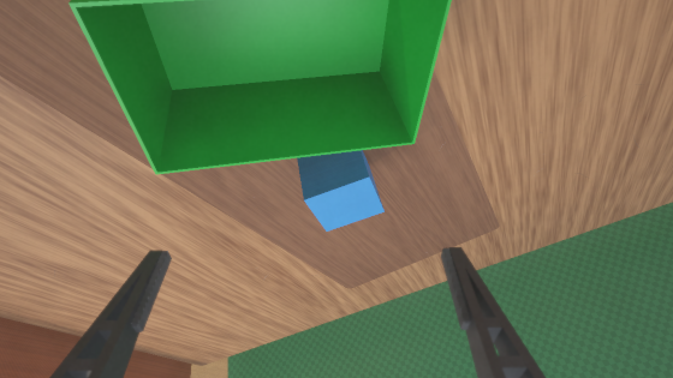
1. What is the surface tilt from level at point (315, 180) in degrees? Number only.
90
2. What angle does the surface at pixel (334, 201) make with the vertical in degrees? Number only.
90
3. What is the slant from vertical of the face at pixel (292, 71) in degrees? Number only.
90
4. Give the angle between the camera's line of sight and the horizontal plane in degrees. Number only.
37
